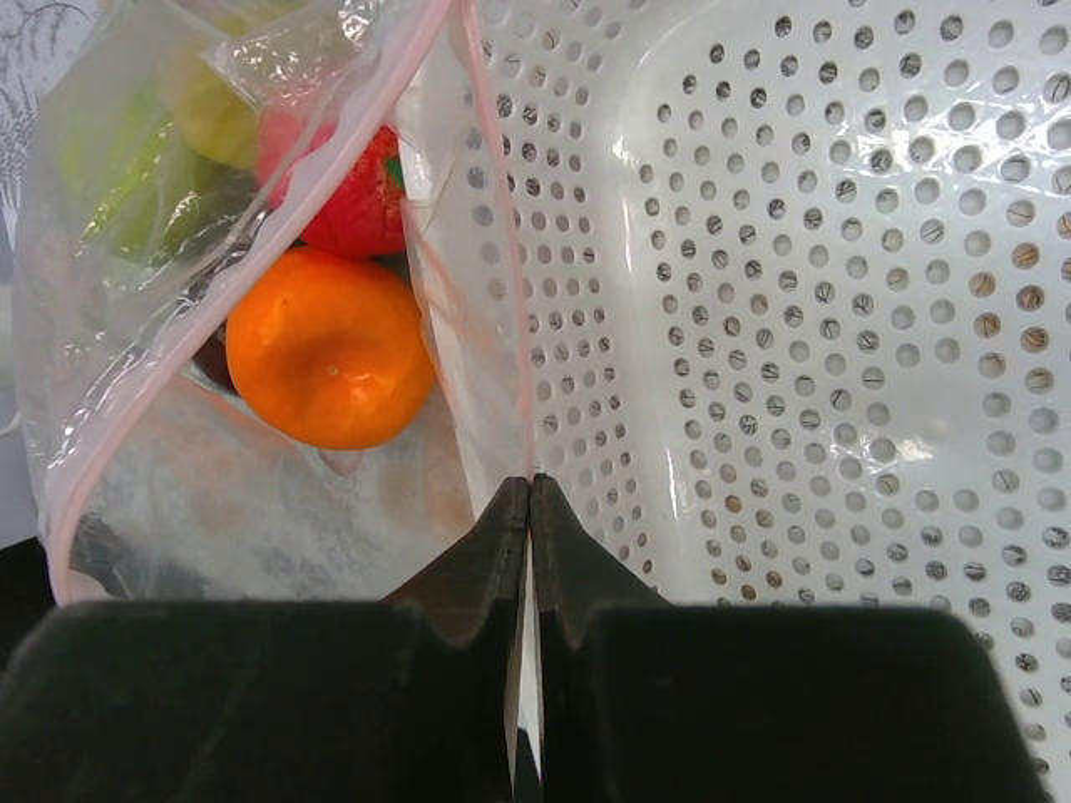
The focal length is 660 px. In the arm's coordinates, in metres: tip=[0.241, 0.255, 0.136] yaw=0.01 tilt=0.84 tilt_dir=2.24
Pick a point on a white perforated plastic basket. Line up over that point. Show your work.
White perforated plastic basket: pixel (794, 209)
Going straight down, the gripper lands at: (712, 399)
Error right in the image ≈ 0.024 m
Error up in the image ≈ 0.067 m
Image right, in the arm's axes = (cos(yaw), sin(yaw)) = (cos(0.01), sin(0.01)) = (1.000, 0.010)
Image up, in the arm's axes = (-sin(yaw), cos(yaw)) = (-0.010, 1.000)
Move = error right × image right + error up × image up = 0.024 × (1.000, 0.010) + 0.067 × (-0.010, 1.000) = (0.023, 0.067) m
New position = tip + move = (0.241, 0.255) + (0.023, 0.067) = (0.264, 0.322) m
Length of the move = √(0.023² + 0.067²) = 0.071 m
Lined up before moving (within 0.02 m)? 0.071 ≥ 0.02, so no
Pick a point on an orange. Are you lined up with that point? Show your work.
Orange: pixel (328, 360)
Going straight down, the gripper lands at: (712, 399)
Error right in the image ≈ -0.130 m
Error up in the image ≈ 0.012 m
Image right, in the arm's axes = (cos(yaw), sin(yaw)) = (cos(0.01), sin(0.01)) = (1.000, 0.010)
Image up, in the arm's axes = (-sin(yaw), cos(yaw)) = (-0.010, 1.000)
Move = error right × image right + error up × image up = -0.130 × (1.000, 0.010) + 0.012 × (-0.010, 1.000) = (-0.130, 0.011) m
New position = tip + move = (0.241, 0.255) + (-0.130, 0.011) = (0.111, 0.266) m
Length of the move = √((-0.130)² + 0.011²) = 0.130 m
Lined up (within 0.02 m)? 0.130 ≥ 0.02, so no
